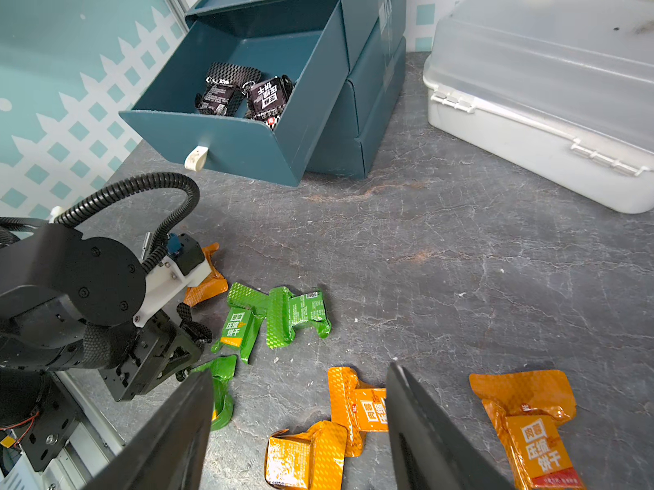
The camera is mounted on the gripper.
up/down move to align with the teal drawer @ x=285, y=36 (tool frame): 14.4 centimeters up
lateral move to align with the teal drawer @ x=285, y=36: 1.4 centimeters left
